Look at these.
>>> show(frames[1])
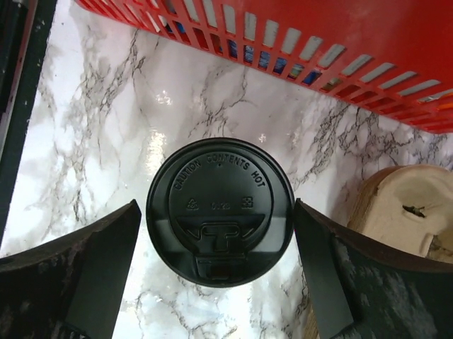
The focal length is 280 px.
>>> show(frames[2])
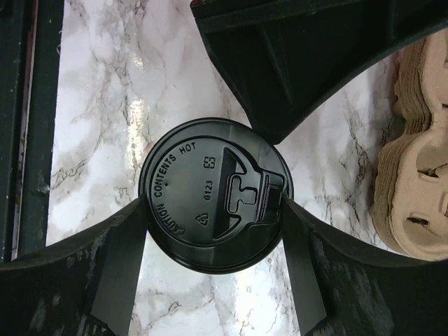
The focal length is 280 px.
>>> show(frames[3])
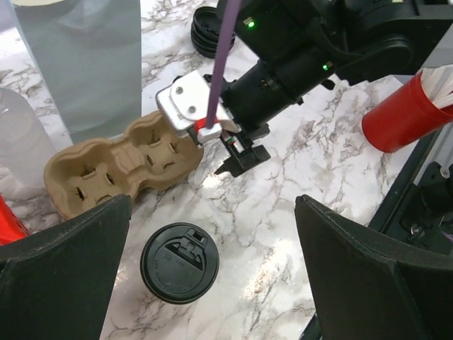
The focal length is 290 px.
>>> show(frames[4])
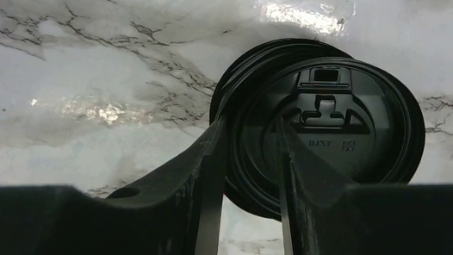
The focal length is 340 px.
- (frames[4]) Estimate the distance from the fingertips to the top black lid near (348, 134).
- approximately 6.2 cm
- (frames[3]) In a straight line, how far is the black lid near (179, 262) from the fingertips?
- approximately 20.6 cm
